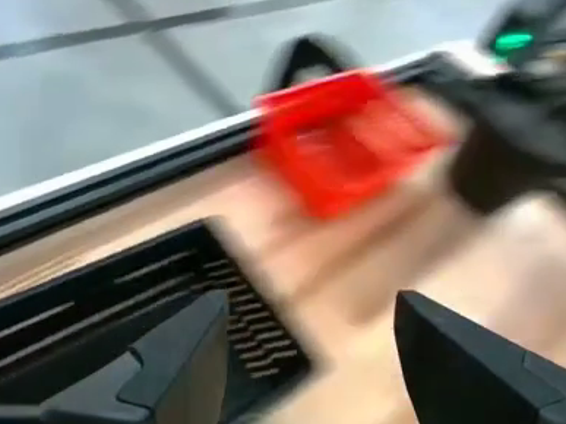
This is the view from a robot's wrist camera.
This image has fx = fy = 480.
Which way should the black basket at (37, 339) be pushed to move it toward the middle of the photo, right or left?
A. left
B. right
B
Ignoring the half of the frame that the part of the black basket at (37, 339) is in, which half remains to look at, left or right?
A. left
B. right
B
